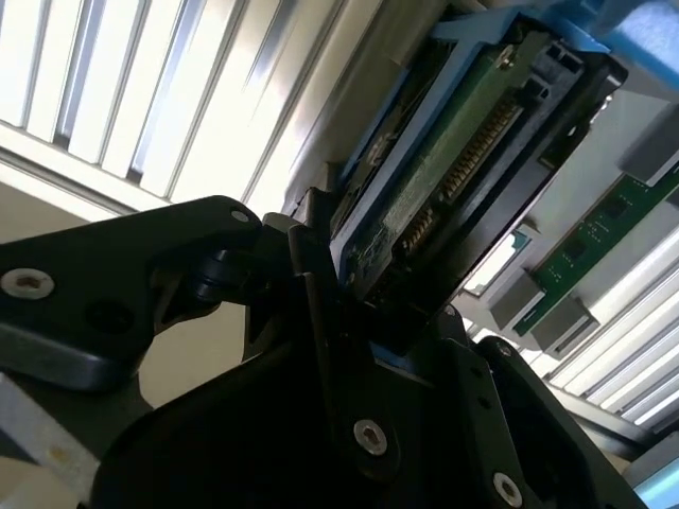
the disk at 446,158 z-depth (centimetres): 9.5
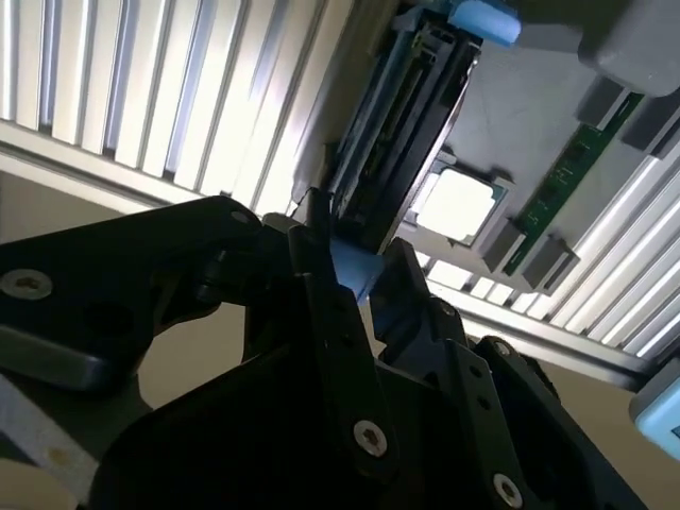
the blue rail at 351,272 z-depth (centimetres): 13.6
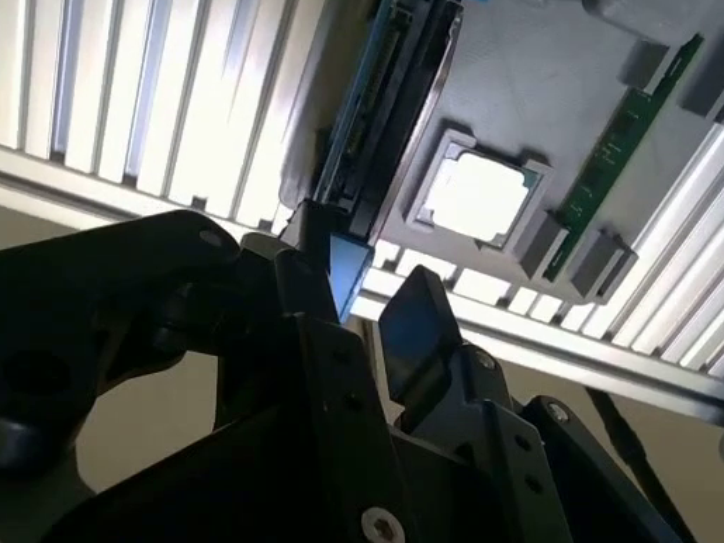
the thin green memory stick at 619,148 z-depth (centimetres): 29.0
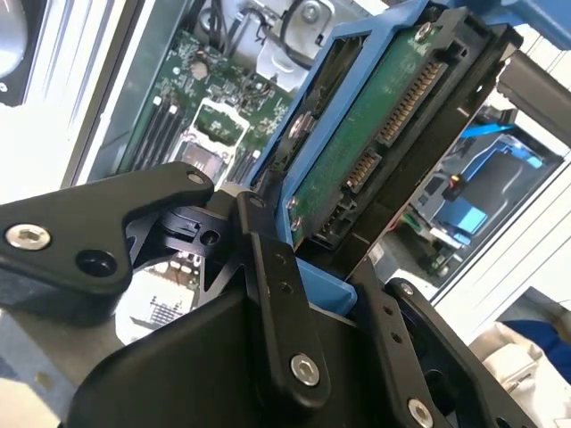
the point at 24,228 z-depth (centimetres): 6.5
